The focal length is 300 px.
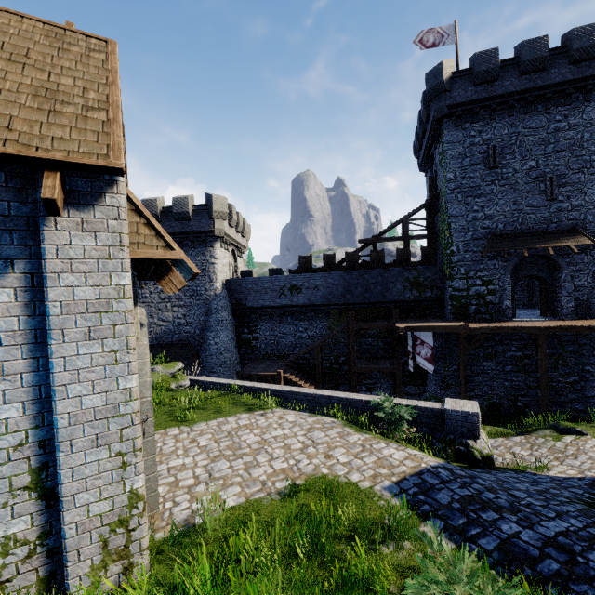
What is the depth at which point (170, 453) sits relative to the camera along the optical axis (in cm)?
793

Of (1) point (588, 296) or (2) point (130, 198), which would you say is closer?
(2) point (130, 198)

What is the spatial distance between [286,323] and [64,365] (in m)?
21.9

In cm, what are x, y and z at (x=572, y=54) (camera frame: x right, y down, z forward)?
(1610, -1425, 1744)

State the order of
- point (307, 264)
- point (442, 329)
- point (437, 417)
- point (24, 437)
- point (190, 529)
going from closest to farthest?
point (24, 437), point (190, 529), point (437, 417), point (442, 329), point (307, 264)

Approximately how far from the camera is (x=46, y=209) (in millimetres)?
3570

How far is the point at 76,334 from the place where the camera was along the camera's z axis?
4023mm

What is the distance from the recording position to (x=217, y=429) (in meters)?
9.16

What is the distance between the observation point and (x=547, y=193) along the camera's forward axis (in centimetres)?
1869

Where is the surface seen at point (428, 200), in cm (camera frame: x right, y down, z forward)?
(1056, -786, 2406)

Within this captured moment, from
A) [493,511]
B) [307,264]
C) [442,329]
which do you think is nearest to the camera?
[493,511]

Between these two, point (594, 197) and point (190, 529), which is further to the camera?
point (594, 197)

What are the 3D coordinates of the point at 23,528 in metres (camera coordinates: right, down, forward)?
(-3.61, 3.04, 3.92)

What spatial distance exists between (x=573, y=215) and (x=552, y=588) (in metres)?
21.8

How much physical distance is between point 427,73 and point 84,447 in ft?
86.8

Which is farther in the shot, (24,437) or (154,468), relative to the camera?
(154,468)

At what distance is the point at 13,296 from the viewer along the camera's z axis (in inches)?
153

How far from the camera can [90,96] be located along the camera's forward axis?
4582mm

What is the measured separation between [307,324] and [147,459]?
20.1 meters

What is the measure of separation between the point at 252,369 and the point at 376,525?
17.5 m

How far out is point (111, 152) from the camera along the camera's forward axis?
403cm

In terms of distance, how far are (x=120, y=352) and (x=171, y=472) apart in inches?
172

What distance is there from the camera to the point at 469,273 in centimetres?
2017
